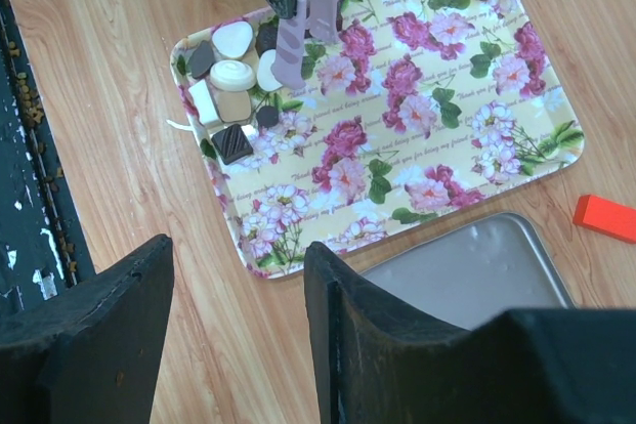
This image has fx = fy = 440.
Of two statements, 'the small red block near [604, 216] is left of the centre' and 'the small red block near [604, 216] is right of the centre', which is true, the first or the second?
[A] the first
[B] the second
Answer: [B] the second
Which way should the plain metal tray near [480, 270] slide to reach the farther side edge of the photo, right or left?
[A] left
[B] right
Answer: [A] left
